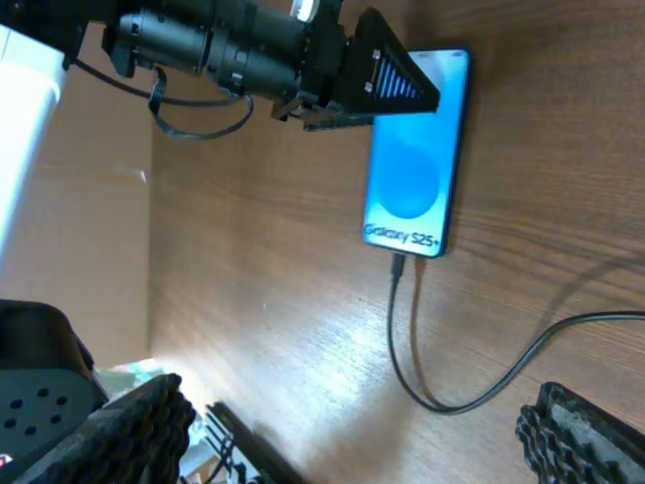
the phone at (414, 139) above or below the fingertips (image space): Above
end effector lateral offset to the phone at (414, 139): Right: 4.1 centimeters
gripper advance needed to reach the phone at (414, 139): 28.7 centimeters
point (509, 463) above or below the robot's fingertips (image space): Below
